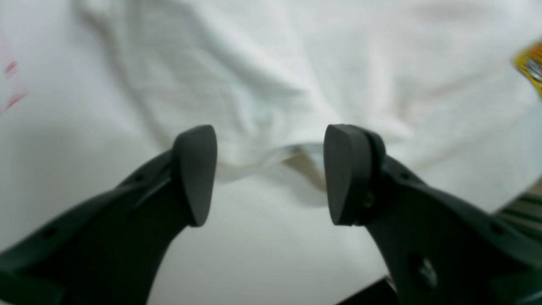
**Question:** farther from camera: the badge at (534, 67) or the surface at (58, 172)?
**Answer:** the surface at (58, 172)

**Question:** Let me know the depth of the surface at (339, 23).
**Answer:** 25.3 cm

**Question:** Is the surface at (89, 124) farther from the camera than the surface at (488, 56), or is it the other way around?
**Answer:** the surface at (89, 124)

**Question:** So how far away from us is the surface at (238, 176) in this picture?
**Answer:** 27.3 cm

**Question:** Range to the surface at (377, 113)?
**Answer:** 24.9 cm

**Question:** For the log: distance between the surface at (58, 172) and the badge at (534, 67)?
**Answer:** 52.6 cm

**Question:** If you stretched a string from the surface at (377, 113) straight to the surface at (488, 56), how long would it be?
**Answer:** 12.7 cm

